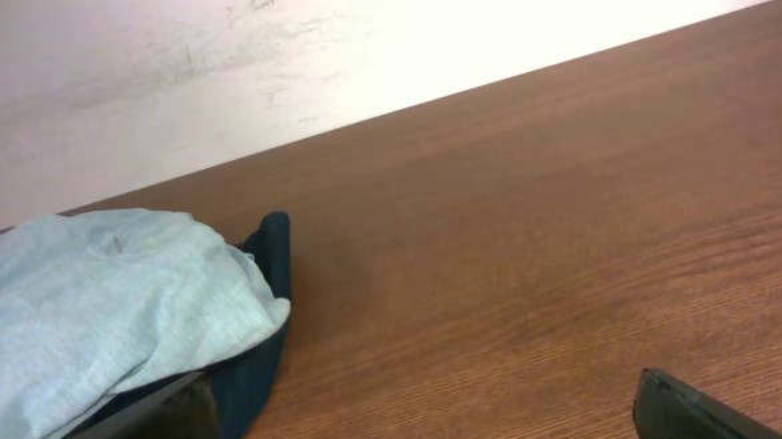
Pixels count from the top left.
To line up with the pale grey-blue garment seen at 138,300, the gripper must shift left.
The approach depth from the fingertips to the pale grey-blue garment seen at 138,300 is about 12.6 cm.
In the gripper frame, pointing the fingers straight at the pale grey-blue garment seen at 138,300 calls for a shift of 15.9 cm left and 6.1 cm down.
